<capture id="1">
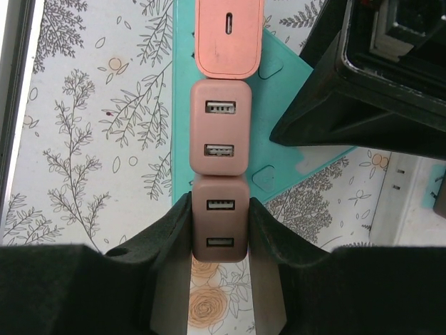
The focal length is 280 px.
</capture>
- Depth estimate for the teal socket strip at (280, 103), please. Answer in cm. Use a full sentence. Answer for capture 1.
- As far as I can tell, the teal socket strip at (280, 103) is 15.8 cm from the camera.
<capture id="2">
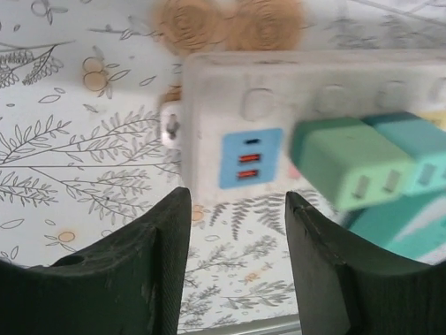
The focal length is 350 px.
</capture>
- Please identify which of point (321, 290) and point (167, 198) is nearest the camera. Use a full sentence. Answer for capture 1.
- When point (321, 290) and point (167, 198) are compared by distance to the camera, the closer is point (321, 290).
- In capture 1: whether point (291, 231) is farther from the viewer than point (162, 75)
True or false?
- false
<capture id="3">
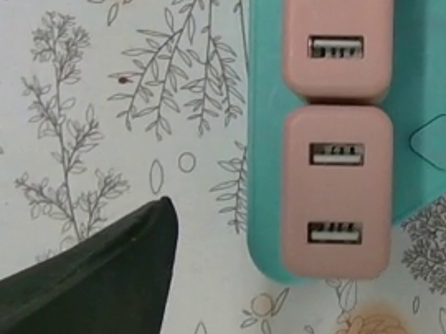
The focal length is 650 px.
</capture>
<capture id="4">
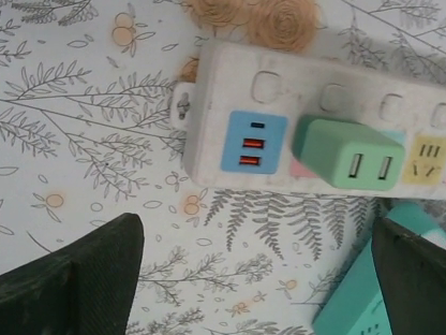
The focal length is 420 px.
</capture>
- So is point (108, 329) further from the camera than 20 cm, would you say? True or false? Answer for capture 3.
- false
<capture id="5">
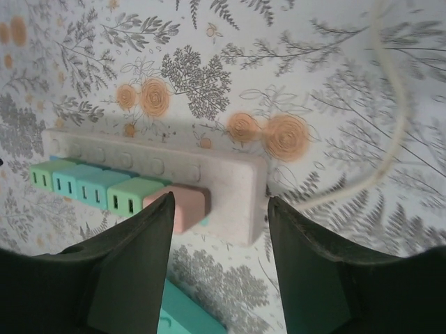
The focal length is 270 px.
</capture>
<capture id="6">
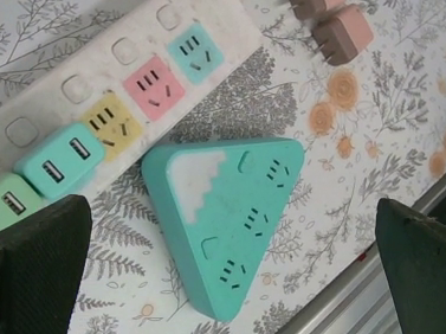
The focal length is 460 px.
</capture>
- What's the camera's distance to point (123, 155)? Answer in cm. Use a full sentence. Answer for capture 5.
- Seen from the camera, point (123, 155) lies at a depth of 28.5 cm.
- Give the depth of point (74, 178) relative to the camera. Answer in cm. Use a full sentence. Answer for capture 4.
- As far as I can tell, point (74, 178) is 23.9 cm from the camera.
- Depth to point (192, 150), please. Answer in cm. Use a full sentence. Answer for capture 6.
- In camera coordinates, point (192, 150) has a depth of 30.7 cm.
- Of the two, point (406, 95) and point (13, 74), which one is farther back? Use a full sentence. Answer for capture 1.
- In terms of distance to the camera, between point (406, 95) and point (13, 74) the larger belongs to point (13, 74).
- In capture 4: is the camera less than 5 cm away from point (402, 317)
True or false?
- false
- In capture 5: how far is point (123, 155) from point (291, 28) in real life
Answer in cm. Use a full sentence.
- The 3D distance between point (291, 28) and point (123, 155) comes to 19.9 cm.
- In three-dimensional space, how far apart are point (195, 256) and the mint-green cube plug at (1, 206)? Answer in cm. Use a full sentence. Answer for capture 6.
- The distance separating point (195, 256) and the mint-green cube plug at (1, 206) is roughly 13.4 cm.
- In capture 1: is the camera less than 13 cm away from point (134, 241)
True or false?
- true
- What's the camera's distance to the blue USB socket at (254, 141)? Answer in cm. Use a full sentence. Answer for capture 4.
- In camera coordinates, the blue USB socket at (254, 141) has a depth of 23.0 cm.
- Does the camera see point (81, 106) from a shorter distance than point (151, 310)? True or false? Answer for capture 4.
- true
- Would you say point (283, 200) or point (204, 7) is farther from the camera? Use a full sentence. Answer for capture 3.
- For point (283, 200) versus point (204, 7), the deeper object is point (204, 7).
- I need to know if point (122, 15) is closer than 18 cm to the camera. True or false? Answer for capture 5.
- false
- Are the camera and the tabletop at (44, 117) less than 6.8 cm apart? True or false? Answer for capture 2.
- false
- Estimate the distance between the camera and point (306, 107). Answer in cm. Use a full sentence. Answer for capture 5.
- The depth at point (306, 107) is 21.9 cm.
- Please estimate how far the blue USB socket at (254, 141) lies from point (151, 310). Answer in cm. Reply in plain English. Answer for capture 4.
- Straight-line distance, the blue USB socket at (254, 141) to point (151, 310): 14.1 cm.
